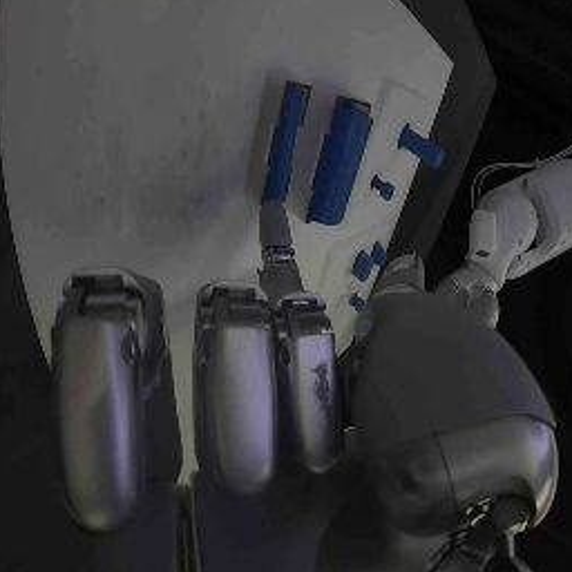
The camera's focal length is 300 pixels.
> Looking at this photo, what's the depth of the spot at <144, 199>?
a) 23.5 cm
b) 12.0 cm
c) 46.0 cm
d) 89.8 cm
b
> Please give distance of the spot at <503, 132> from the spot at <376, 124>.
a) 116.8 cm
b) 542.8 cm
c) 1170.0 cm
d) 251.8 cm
a
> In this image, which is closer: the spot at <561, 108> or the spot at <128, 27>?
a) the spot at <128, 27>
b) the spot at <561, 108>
a
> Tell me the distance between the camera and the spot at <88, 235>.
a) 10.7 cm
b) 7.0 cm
a
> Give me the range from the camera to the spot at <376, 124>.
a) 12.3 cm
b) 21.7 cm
b
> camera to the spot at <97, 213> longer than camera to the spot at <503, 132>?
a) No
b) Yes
a
